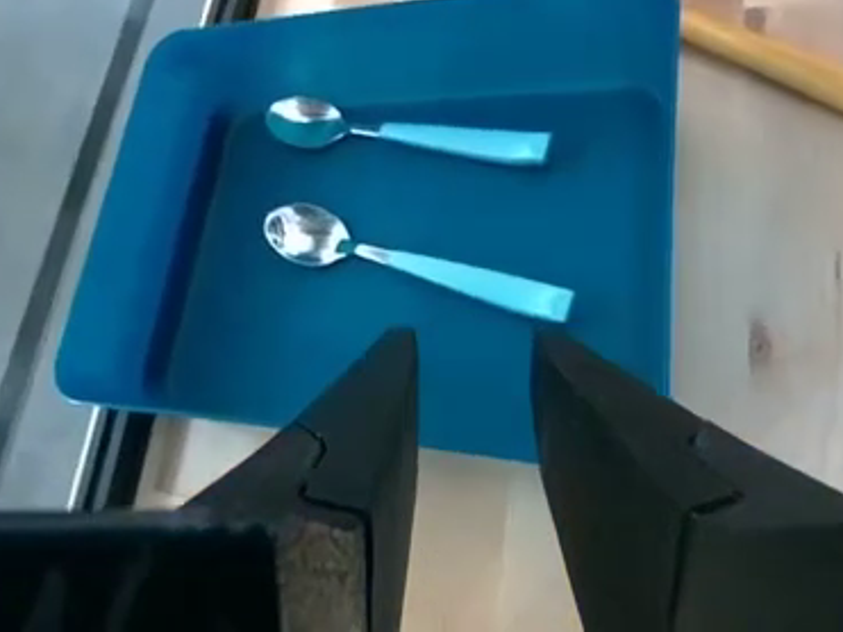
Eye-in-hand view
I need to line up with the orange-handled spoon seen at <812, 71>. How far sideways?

right 6.1 inches

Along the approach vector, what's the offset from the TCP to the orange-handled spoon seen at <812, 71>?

approximately 8.2 inches

